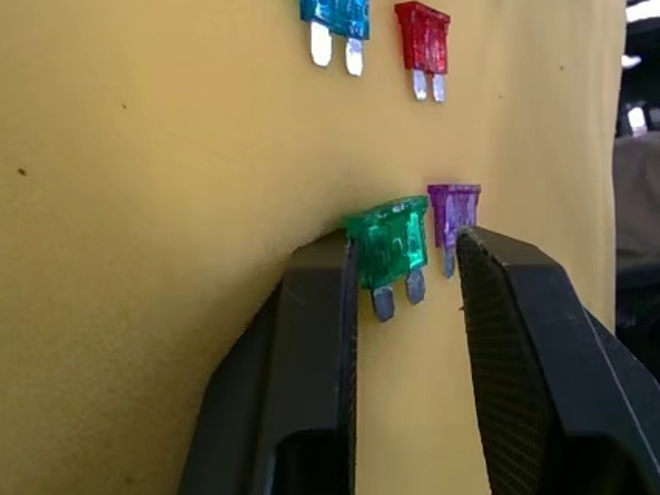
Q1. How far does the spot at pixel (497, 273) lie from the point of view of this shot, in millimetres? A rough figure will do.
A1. Approximately 77mm.

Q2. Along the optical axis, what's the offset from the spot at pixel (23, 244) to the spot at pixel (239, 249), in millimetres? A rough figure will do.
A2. Approximately 20mm.

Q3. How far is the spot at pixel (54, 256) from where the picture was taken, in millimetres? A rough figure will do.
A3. Depth: 64mm.

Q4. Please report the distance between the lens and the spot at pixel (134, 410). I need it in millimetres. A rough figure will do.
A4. It's roughly 69mm from the lens.

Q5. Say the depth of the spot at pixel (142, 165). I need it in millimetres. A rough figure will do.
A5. Its depth is about 72mm.

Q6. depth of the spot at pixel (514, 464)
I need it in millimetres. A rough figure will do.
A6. About 69mm from the camera.

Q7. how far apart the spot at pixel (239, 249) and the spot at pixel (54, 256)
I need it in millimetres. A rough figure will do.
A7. That's roughly 24mm.

